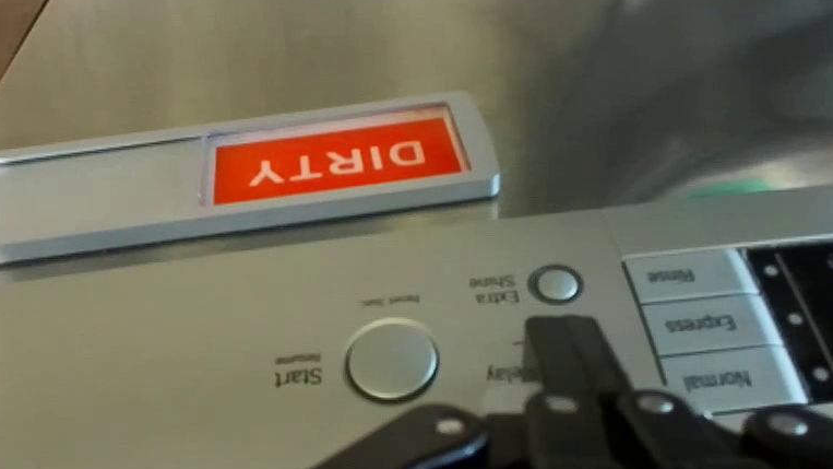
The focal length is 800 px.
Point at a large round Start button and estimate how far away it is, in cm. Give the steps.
Pixel: (390, 364)
Edge pixels: (346, 360), (438, 360)
Size in pixels = 438 - 346 = 92 px
Actual size ≈ 2.1 cm
Depth = focal length * actual size / size in pixels = 800 * 2.1 / 92 = 18.3 cm
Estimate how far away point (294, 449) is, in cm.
17.1
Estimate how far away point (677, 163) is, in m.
0.265
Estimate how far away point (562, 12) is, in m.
0.357
